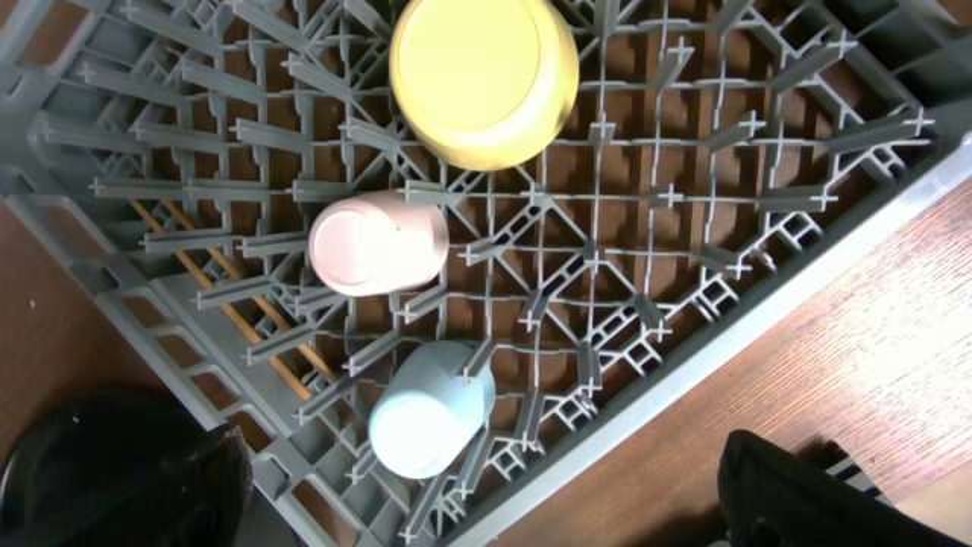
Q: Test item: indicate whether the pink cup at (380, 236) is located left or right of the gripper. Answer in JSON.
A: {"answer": "left"}
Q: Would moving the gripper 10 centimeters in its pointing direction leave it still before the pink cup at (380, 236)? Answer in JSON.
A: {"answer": true}
